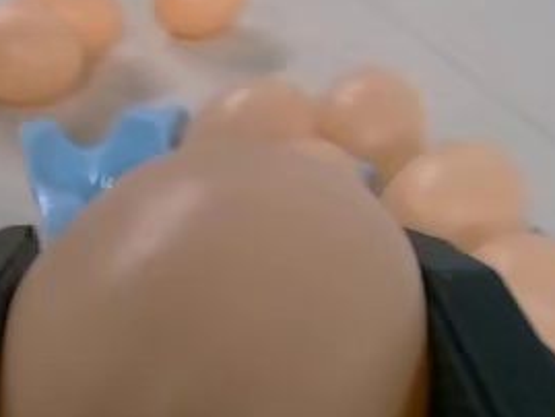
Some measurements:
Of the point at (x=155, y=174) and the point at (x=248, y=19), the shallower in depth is the point at (x=155, y=174).
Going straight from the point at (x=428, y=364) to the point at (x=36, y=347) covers 3.4 cm.
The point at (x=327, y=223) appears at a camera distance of 7.4 cm.
